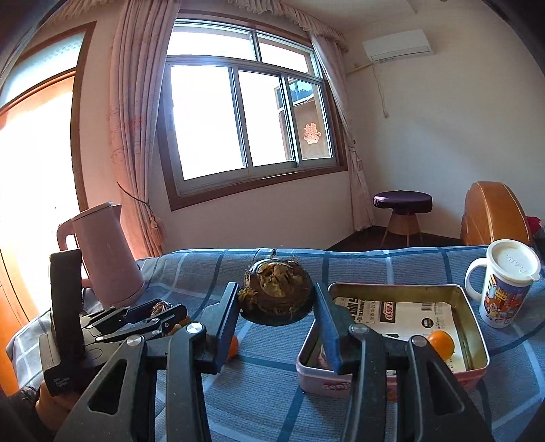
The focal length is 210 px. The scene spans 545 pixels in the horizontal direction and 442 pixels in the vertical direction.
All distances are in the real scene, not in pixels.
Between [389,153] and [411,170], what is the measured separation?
1.078 feet

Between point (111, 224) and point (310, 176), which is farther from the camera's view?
point (310, 176)

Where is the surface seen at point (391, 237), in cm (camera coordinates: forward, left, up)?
(183.0, -115.2, -3.5)

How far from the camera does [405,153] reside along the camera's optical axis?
6.116ft

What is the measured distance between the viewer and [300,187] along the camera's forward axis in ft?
5.756

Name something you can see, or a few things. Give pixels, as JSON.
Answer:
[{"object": "pink tin", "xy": [475, 340]}, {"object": "lidded white mug", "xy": [504, 282]}]

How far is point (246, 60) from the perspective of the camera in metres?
1.259

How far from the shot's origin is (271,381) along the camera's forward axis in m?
0.192

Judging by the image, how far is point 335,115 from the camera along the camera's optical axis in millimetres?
1966

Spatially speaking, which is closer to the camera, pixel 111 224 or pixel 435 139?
pixel 111 224

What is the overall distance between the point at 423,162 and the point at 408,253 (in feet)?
7.101

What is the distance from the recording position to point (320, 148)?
2035 mm

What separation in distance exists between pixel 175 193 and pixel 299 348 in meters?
1.136

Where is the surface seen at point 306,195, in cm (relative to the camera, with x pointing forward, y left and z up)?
(180.7, -27.6, 34.2)

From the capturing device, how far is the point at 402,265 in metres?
0.284

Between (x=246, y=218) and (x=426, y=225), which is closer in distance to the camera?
(x=246, y=218)

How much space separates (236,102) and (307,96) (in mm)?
917

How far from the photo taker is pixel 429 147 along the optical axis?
5.349 ft
